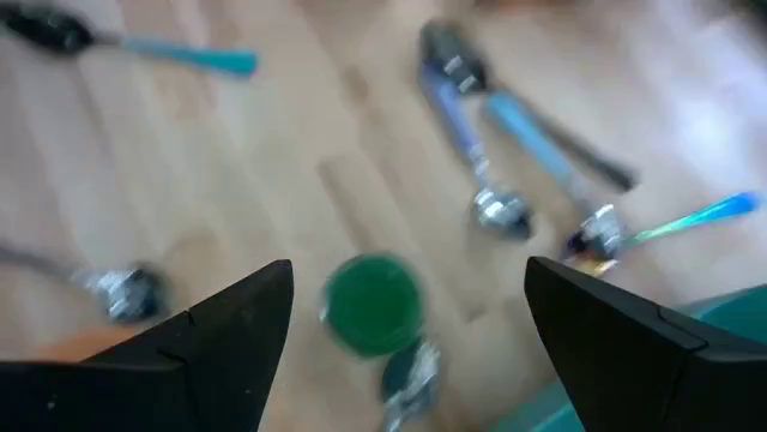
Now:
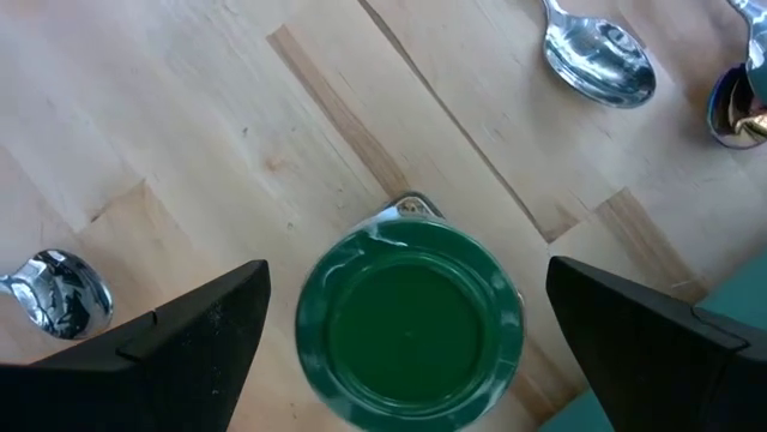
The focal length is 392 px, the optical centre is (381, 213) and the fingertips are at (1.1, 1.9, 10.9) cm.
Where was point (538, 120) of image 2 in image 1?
[469, 245]
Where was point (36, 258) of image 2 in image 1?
[131, 266]
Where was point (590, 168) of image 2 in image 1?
[497, 280]
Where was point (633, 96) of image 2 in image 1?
[519, 236]
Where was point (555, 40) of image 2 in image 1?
[481, 201]
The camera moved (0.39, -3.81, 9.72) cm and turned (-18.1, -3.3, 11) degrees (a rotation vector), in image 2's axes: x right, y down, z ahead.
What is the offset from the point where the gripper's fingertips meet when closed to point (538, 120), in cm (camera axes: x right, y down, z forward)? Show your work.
Match in image 1: (469, 245)
Lens distortion: small
Corrected for the turn = (469, 245) rotated by (18.1, 3.3, -11) degrees = (489, 99)
Disparity in x = 489 - 538 = -49 px
Pixels from centre = 489 - 381 = 108 px
Depth = (focal length · move right - pixels from centre · move ahead) / disparity = (392 · 0.39 - 108 · 9.72) / (-49) = (152.88 - 1049.76) / (-49) = -896.88 / (-49) = 18.3 cm
Right of the camera = (x - centre x) · depth / focal length = (538 - 381) · 18.3 / 392 = 7.3 cm
Down from the camera = (y - centre y) · depth / focal length = (120 - 213) · 18.3 / 392 = -4.3 cm
From the fingertips = (right, down, depth) - fingertips = (7.3, -4.3, 18.3) - (1.1, 1.9, 10.9) = (6.2, -6.2, 7.4) cm
Between the fingers? no
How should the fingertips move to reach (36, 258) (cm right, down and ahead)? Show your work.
Match in image 1: (131, 266)
Lens distortion: small
Corrected for the turn = (131, 266) rotated by (18.1, 3.3, -11) degrees = (166, 185)
Disparity in x = 166 - 36 = 130 px
Pixels from centre = 166 - 381 = -215 px
Depth = (focal length · move right - pixels from centre · move ahead) / disparity = (392 · 0.39 - (-215) · 9.72) / 130 = (152.88 - (-2089.8)) / 130 = 2242.68 / 130 = 17.3 cm
Right of the camera ≈ -15.5 cm
Down from the camera ≈ 2.0 cm
From the fingertips = (right, down, depth) - fingertips = (-15.5, 2.0, 17.3) - (1.1, 1.9, 10.9) = (-16.6, 0.1, 6.4) cm
Between the fingers? no
